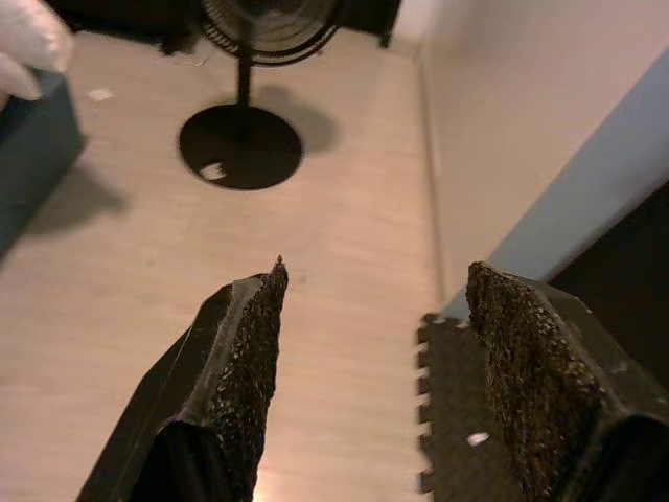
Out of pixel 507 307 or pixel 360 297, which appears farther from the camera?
pixel 360 297

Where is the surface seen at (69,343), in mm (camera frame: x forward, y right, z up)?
(797, -507, -181)

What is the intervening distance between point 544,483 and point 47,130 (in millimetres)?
1040

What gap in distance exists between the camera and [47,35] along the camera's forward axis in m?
0.568

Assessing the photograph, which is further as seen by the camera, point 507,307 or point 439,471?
point 439,471

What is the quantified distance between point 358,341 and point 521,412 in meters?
0.825

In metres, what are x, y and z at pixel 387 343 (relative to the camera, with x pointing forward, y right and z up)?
(0.894, 0.104, -0.202)

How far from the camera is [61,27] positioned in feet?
1.932

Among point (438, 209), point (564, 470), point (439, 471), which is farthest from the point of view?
point (438, 209)

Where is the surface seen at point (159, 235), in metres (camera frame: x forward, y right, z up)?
(0.935, -0.394, 0.026)

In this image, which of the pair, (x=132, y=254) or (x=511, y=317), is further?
(x=132, y=254)

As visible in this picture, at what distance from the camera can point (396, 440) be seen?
0.801 metres

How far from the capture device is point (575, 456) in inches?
2.46

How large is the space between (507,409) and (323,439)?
2.549 feet

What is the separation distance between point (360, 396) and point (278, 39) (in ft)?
2.378

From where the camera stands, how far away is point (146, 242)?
36.27 inches

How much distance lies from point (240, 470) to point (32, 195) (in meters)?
1.030

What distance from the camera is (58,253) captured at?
2.878ft

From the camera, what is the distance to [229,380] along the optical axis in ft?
0.215

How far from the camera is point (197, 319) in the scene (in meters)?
0.077

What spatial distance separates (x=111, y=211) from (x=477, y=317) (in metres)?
1.009

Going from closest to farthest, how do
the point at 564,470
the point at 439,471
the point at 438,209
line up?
the point at 564,470 < the point at 439,471 < the point at 438,209

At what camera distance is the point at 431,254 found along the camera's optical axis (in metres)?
1.039
